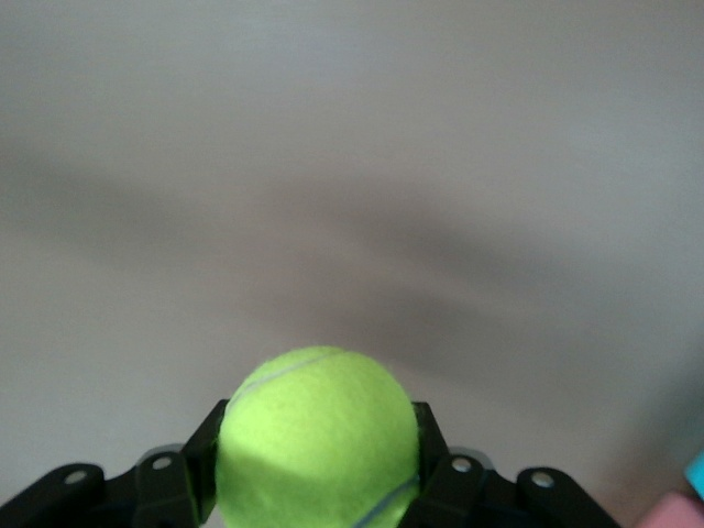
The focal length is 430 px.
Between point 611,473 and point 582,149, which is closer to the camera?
point 582,149

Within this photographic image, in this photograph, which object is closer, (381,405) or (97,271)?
(381,405)

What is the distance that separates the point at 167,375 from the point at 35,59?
261 mm

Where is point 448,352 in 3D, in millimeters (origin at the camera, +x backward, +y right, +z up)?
(-377, 83, -77)

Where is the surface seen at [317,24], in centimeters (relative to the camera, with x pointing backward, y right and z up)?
(-28.4, -2.5, 16.2)

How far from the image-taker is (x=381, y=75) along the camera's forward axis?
11.64 inches

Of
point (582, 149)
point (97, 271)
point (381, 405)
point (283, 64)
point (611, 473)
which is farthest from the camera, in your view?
point (611, 473)

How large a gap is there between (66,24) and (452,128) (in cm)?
27.1

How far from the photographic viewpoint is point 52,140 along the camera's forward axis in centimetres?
30.6

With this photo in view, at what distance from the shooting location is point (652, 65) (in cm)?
29.6

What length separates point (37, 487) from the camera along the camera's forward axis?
0.101 metres

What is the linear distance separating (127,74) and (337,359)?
27.3 cm

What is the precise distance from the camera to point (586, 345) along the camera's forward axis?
0.377 m

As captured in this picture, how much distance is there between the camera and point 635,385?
0.393 meters

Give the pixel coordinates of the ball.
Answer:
[317, 439]

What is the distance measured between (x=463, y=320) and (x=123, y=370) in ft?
0.996

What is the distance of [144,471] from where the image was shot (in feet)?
0.356

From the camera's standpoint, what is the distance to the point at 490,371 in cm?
38.5
